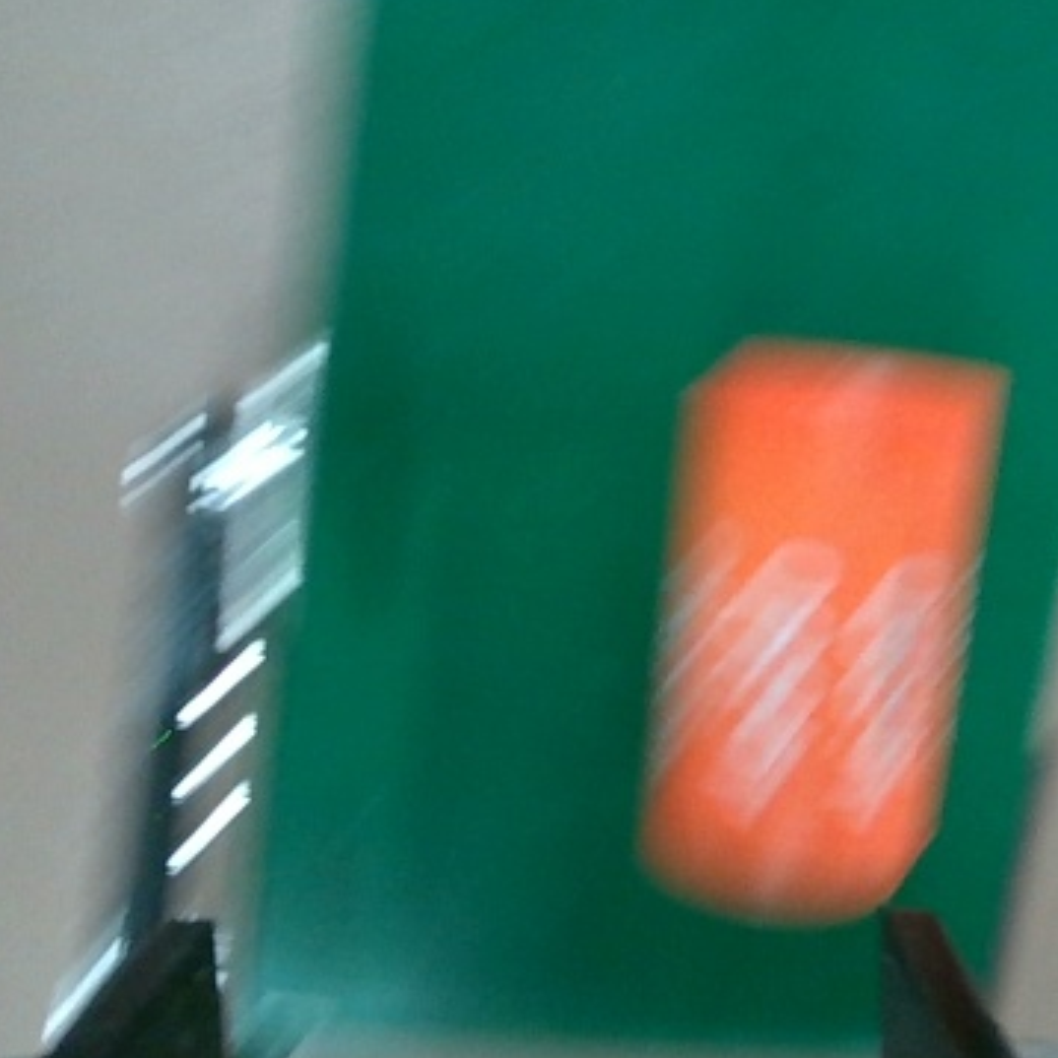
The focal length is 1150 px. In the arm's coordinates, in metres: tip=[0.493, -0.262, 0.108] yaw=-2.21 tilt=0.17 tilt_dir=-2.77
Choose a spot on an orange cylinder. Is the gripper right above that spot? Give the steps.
Orange cylinder: pixel (834, 477)
Going straight down, the gripper lands at: (536, 801)
Offset right in the image ≈ 0.052 m
Offset up in the image ≈ 0.060 m
Image right, in the arm's axes = (cos(yaw), sin(yaw)) = (cos(-2.21), sin(-2.21)) = (-0.597, -0.803)
Image up, in the arm's axes = (-sin(yaw), cos(yaw)) = (0.803, -0.597)
Move = offset right × image right + offset up × image up = 0.052 × (-0.597, -0.803) + 0.060 × (0.803, -0.597) = (0.017, -0.078) m
Goal = tip + move = (0.493, -0.262) + (0.017, -0.078) = (0.510, -0.340) m
Distance to move = √(0.017² + (-0.078)²) = 0.080 m
Lined up (within 0.02 m)? 0.080 ≥ 0.02, so no
